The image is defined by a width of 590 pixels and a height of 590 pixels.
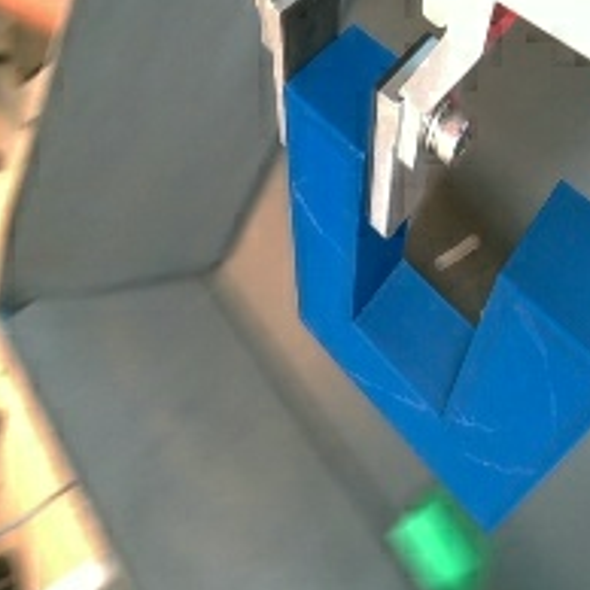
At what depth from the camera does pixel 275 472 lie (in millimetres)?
487

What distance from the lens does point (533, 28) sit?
1.175 ft

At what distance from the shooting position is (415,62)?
0.11 m

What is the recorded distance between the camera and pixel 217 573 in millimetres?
455

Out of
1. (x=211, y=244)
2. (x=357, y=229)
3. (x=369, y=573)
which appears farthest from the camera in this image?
(x=211, y=244)

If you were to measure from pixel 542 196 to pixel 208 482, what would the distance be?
36.6 centimetres

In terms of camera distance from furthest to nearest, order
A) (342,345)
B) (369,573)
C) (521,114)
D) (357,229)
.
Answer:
(369,573)
(521,114)
(342,345)
(357,229)

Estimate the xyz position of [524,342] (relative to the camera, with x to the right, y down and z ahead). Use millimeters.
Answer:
(55, 9, 112)

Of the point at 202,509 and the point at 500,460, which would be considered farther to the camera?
the point at 202,509

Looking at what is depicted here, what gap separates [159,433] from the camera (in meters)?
0.50

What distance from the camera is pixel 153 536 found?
467 millimetres

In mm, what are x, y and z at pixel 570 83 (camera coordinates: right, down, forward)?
(214, -123, 349)

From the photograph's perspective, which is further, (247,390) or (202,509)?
(247,390)

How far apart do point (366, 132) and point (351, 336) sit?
7.5 cm

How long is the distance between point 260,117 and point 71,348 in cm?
27.6

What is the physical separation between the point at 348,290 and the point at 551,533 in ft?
1.08

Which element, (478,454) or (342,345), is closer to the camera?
(478,454)

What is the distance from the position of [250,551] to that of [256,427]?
0.294 feet

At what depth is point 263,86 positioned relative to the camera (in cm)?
46.4

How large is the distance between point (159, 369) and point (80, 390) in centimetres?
8.1

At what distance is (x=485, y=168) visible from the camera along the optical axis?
1.275 ft

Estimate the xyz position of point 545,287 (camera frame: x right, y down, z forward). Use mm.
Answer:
(57, -1, 104)

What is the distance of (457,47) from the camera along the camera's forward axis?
9.6 cm
